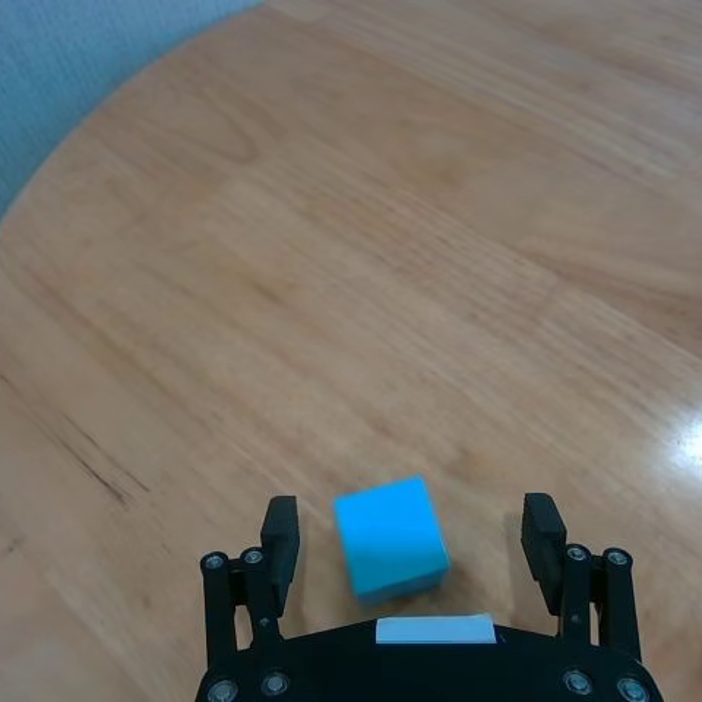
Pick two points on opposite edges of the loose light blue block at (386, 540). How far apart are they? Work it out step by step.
Actual size ~ 3.0 cm
Edges: (345, 551), (440, 527)
Apparent size = sqrt((440 - 345)**2 + (551 - 527)**2) = 98 px
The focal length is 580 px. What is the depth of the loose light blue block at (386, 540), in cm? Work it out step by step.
Depth = focal length * actual size / apparent size = 580 * 3.0 / 98 = 17.8 cm
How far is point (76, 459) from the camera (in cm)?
22.1
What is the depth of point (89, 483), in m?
0.216
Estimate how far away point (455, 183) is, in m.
0.293
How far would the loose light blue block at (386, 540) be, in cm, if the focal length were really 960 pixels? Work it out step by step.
Depth = focal length * actual size / apparent size = 960 * 3.0 / 98 = 29.4 cm
